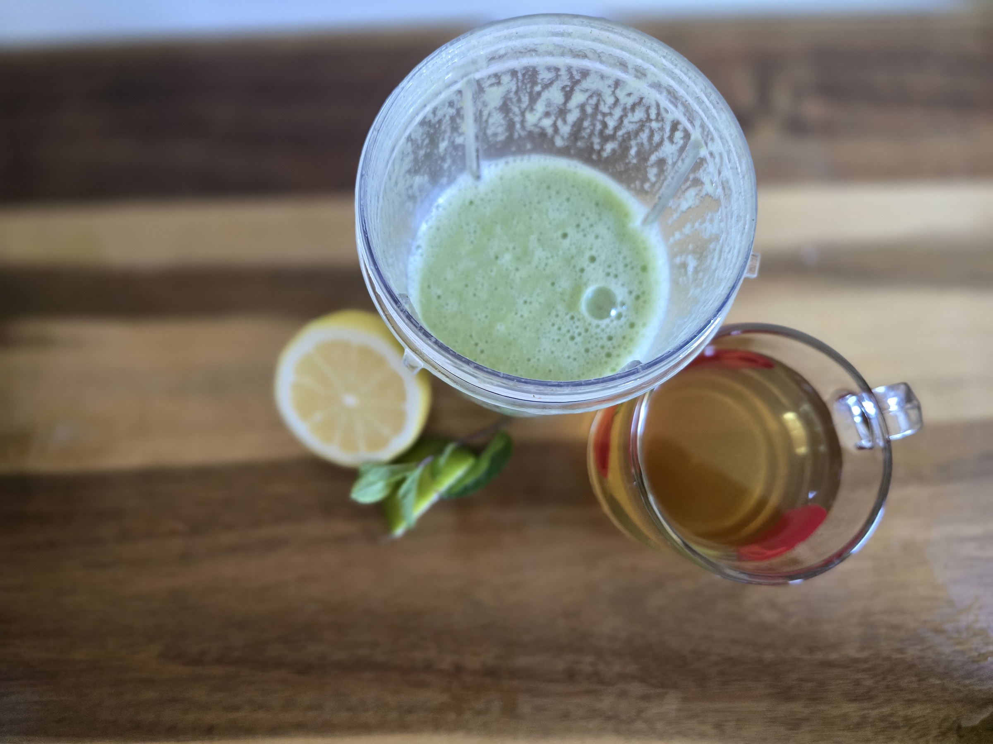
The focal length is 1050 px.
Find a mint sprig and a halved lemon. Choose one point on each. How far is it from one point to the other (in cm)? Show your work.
Mint sprig: pixel (431, 474), depth ~ 34.5 cm
Halved lemon: pixel (351, 390), depth ~ 35.0 cm
Offset in the image plane ~ 3.9 cm
Depth offset = 35.0 - 34.5 = 0.5 cm
Total distance = sqrt(offset in the image plane**2 + depth offset**2) = sqrt(3.9**2 + 0.5**2) = 3.9 cm
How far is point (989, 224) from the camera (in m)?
0.378
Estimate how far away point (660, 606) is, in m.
0.350
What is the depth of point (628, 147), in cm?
33.9
